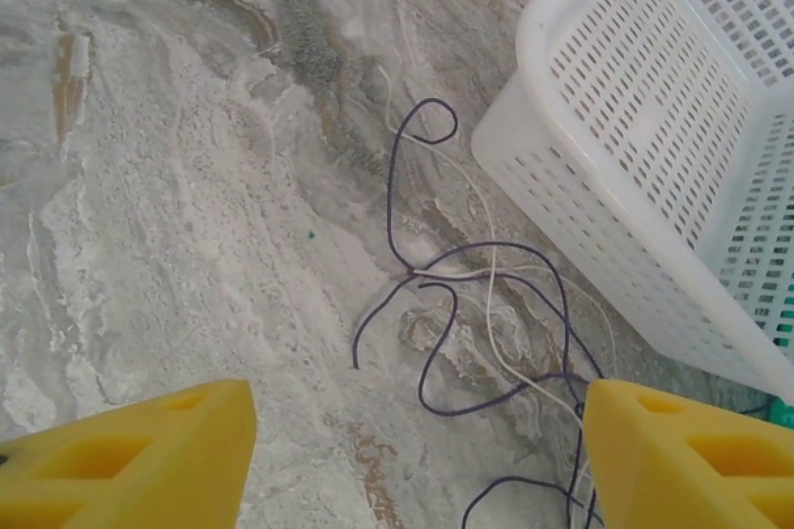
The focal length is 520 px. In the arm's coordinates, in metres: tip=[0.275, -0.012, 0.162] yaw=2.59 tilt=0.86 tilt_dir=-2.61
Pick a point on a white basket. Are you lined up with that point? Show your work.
White basket: at (667, 125)
Going straight down, the gripper lands at: (253, 385)
Error right in the picture ≈ 0.285 m
Error up in the picture ≈ 0.180 m
Picture right, in the arm's axes = (cos(yaw), sin(yaw)) = (cos(2.59), sin(2.59)) = (-0.852, 0.524)
Picture up, in the arm's axes = (-sin(yaw), cos(yaw)) = (-0.524, -0.852)
Move = error right * picture right + error up * picture up = 0.285 * (-0.852, 0.524) + 0.180 * (-0.524, -0.852) = (-0.337, -0.004) m
Goal = tip + move = (0.275, -0.012) + (-0.337, -0.004) = (-0.062, -0.016) m
Length of the move = sqrt((-0.337)^2 + (-0.004)^2) = 0.337 m
Lined up (within 0.02 m)? 0.337 >= 0.02, so no
